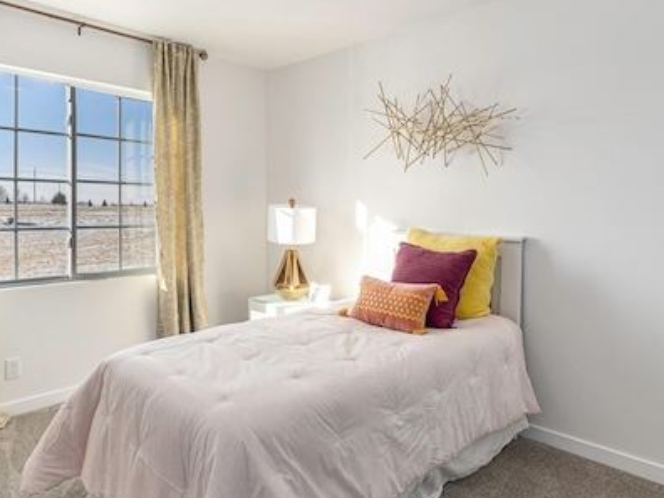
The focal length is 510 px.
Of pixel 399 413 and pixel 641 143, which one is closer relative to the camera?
pixel 399 413

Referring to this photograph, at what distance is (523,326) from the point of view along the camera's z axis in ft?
9.64

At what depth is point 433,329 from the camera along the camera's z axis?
2587 mm

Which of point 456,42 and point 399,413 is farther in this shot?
point 456,42

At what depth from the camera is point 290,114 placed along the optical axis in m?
4.14

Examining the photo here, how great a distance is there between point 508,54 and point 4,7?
294 cm

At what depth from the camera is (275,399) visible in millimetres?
1651

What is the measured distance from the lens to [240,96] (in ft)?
13.5

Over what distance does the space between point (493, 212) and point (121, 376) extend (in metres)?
2.18

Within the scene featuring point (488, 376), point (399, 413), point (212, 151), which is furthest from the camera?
point (212, 151)

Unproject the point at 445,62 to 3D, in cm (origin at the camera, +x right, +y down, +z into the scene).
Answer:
(70, -117, 317)

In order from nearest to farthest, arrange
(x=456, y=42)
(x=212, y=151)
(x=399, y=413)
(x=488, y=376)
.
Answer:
(x=399, y=413), (x=488, y=376), (x=456, y=42), (x=212, y=151)

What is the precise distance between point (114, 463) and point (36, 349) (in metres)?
1.61

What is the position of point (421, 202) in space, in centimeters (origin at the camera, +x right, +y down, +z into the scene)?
(57, -31, 335)

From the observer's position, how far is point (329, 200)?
12.8ft

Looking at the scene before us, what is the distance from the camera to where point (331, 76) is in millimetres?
3807

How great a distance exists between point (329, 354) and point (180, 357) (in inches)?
23.6

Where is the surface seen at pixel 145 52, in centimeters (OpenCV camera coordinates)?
(-135, -141, 344)

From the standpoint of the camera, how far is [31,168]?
3.04 metres

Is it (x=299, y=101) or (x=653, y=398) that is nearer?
(x=653, y=398)

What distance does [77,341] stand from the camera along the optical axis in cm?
325

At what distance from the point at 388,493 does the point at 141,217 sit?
104 inches

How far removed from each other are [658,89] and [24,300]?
11.8ft
